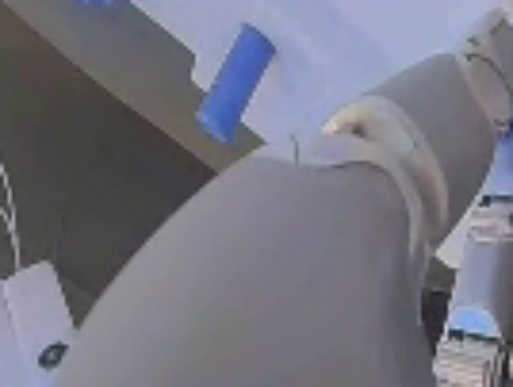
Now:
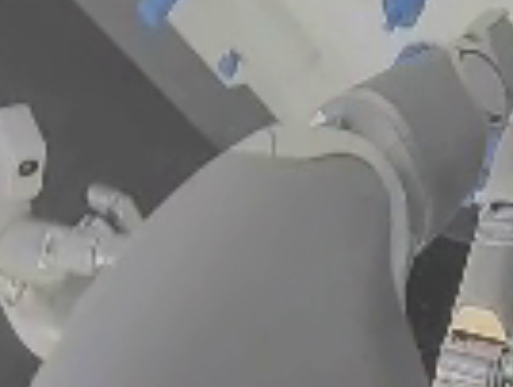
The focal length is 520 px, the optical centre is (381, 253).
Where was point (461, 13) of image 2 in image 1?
out of view
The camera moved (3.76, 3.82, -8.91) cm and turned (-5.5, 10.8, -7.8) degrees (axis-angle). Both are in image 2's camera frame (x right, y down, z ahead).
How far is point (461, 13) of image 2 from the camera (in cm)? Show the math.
Match in image 1: out of view, so can't triangulate
Estimated depth ≈ 18.8 cm
